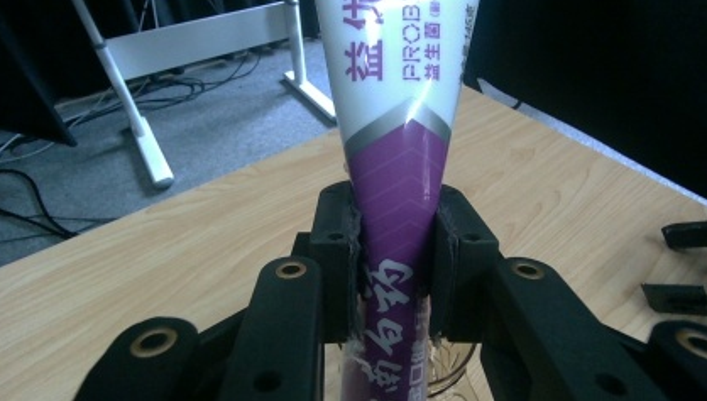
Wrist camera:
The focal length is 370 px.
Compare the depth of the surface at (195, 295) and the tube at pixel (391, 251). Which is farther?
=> surface at (195, 295)
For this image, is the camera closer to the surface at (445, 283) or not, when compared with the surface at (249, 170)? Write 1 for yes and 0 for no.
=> 1
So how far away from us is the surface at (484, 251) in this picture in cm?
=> 7.6
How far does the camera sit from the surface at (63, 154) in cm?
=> 147.0
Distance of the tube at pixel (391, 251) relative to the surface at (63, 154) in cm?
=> 182.7
